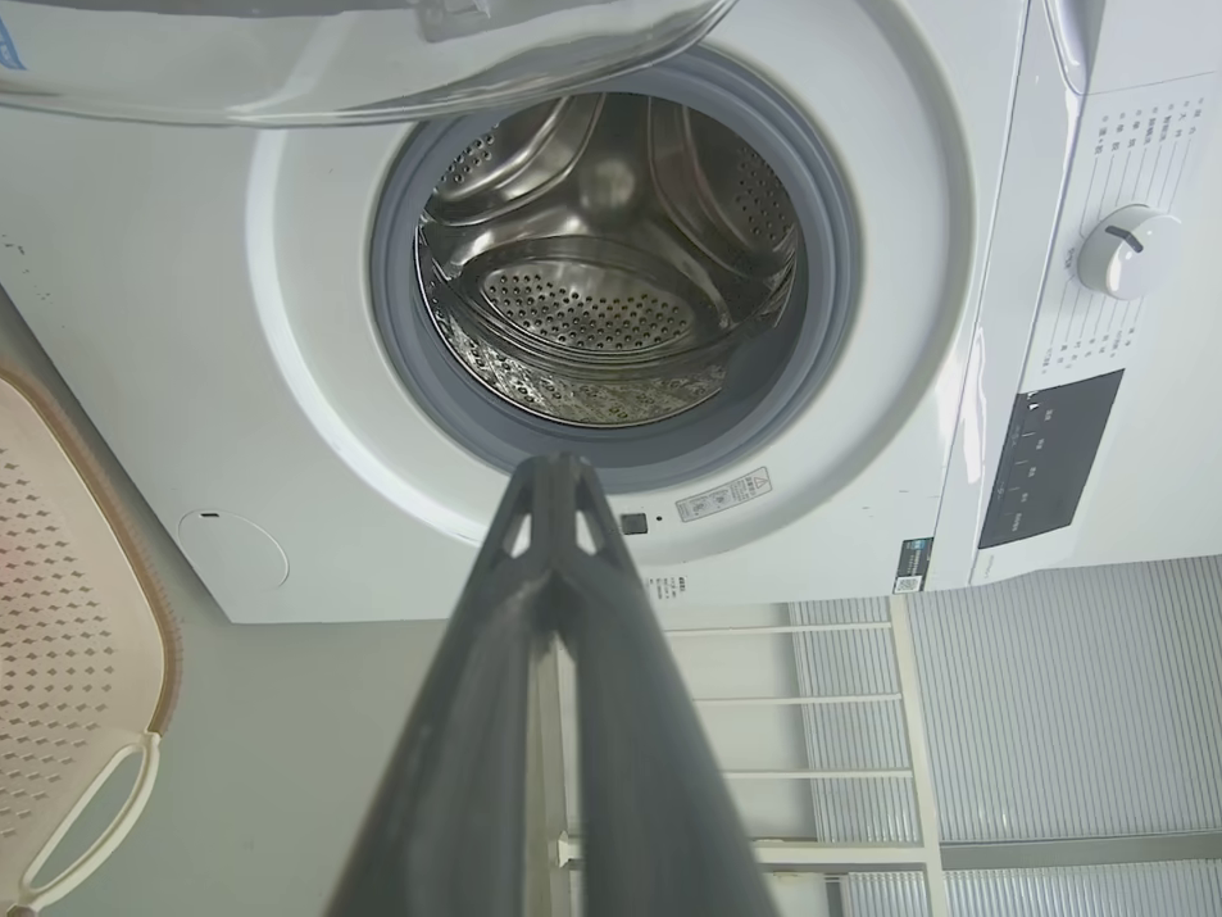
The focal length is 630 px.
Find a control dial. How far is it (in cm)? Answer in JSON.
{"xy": [1129, 252], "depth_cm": 37.8}
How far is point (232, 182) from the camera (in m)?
0.408
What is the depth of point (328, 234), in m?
0.442
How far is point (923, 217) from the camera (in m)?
0.393
